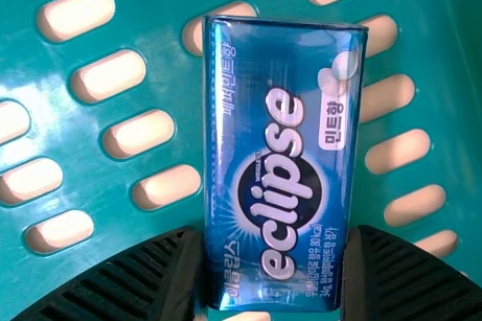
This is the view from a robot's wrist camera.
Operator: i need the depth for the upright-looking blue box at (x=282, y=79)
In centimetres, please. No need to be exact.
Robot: The estimated depth of the upright-looking blue box at (x=282, y=79) from the camera is 10 cm.
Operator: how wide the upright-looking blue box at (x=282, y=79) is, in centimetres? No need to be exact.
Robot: The real width of the upright-looking blue box at (x=282, y=79) is roughly 4 cm.
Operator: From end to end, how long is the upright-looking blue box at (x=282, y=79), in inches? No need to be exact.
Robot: The length of the upright-looking blue box at (x=282, y=79) is about 3 in.
